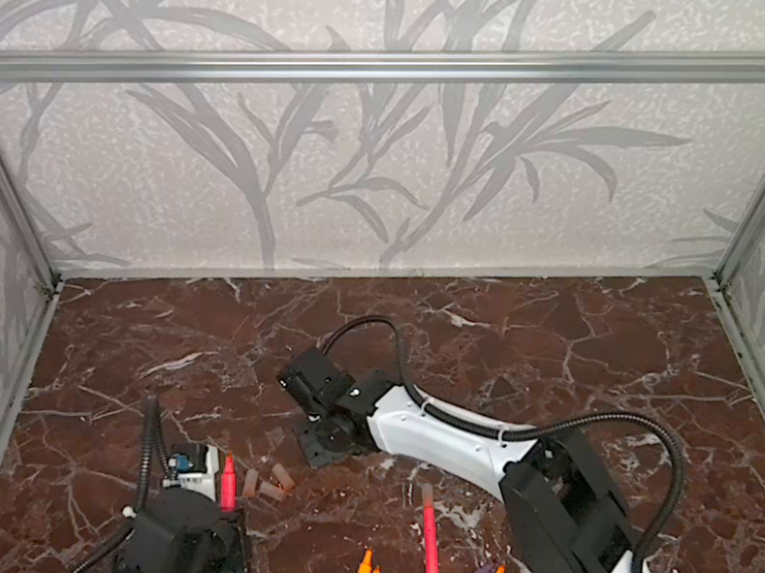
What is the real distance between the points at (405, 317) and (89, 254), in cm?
56.4
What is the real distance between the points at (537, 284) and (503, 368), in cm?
20.1
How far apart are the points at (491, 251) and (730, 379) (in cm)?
43.2
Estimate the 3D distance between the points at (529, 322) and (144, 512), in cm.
77.0
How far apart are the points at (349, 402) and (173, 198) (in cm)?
57.7
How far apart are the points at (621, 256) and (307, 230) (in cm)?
55.9
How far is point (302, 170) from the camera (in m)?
1.123
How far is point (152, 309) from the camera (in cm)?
119.9
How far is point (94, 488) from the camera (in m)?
0.982
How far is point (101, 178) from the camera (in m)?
1.128
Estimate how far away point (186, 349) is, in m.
1.136
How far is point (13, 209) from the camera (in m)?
1.125
